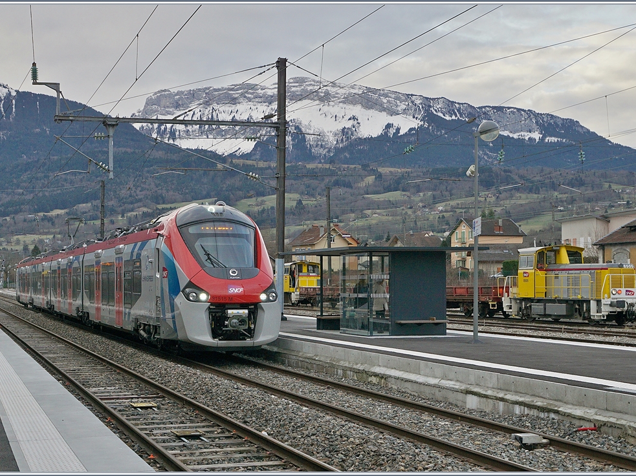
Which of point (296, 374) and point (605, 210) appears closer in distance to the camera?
point (296, 374)

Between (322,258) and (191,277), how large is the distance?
272 inches

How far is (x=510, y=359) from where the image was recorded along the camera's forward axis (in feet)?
48.3

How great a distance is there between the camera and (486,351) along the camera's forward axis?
655 inches

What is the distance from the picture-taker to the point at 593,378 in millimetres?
11796

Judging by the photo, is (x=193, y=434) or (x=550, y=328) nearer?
(x=193, y=434)

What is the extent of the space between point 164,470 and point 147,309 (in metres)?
11.4

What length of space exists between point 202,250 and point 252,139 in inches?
375

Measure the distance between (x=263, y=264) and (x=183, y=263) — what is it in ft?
6.31

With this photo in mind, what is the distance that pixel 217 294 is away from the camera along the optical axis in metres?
16.2

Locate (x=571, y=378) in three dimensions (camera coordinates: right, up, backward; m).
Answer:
(3.92, -2.18, -11.67)

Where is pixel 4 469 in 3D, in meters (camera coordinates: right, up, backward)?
(-3.01, -2.23, -7.07)

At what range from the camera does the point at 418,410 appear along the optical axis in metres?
11.3

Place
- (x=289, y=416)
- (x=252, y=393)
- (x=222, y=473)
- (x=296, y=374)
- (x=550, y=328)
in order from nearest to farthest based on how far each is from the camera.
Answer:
(x=222, y=473)
(x=289, y=416)
(x=252, y=393)
(x=296, y=374)
(x=550, y=328)

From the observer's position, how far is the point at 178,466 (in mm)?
7586

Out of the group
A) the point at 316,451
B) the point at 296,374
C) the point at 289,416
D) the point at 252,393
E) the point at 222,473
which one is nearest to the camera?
the point at 222,473

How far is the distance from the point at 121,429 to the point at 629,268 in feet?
77.7

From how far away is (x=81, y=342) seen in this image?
76.3 ft

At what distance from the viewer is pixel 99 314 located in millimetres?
25246

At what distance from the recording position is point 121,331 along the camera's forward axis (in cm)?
2492

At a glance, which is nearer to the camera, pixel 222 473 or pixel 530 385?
pixel 222 473

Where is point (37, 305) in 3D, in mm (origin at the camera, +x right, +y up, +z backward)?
(-16503, -3994, -43212)

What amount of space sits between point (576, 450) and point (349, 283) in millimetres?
12384
